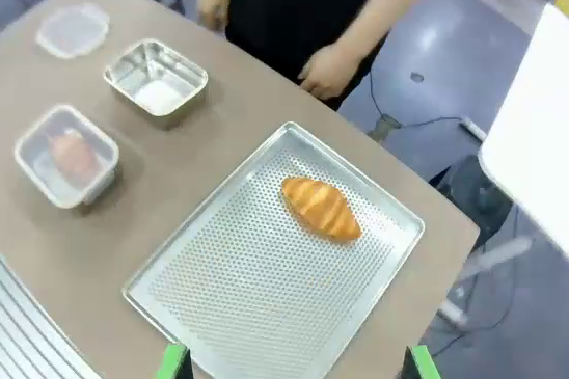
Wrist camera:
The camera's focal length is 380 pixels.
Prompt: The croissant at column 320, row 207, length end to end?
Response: 13.7 cm

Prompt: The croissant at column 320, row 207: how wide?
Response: 8.4 cm

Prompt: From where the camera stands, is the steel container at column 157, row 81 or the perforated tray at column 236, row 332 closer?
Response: the perforated tray

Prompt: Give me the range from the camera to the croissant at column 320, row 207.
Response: 55.9 cm

